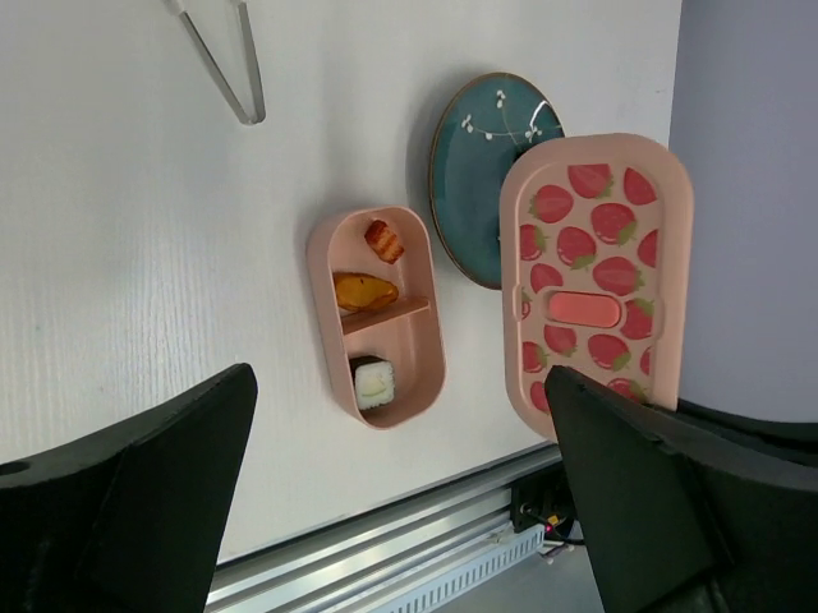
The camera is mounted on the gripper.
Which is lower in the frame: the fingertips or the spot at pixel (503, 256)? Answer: The fingertips.
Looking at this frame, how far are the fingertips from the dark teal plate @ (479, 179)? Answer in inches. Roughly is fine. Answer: 16 in.
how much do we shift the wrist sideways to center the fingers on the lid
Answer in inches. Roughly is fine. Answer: Right 4 in.
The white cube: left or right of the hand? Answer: Left.
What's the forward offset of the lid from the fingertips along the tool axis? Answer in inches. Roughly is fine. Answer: 4 in.
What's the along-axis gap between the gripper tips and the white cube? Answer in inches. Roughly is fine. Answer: 6 in.
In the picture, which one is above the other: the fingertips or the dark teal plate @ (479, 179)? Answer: The dark teal plate @ (479, 179).
